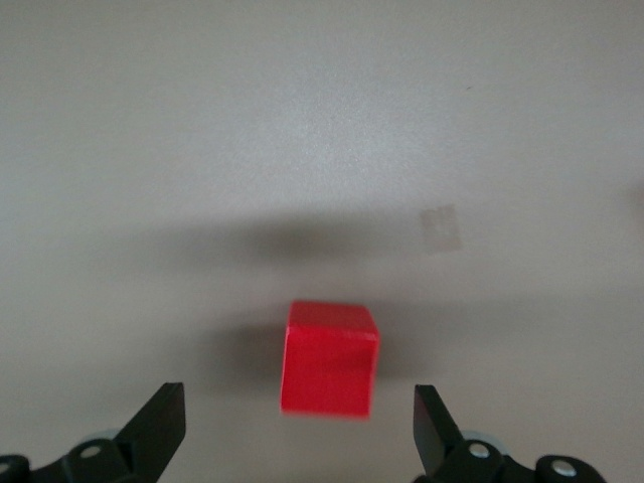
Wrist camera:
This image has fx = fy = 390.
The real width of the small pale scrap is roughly 2.2 centimetres.
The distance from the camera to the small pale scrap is 25.0 centimetres.
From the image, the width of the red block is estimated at 4.9 centimetres.
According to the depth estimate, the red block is 20.2 centimetres from the camera.
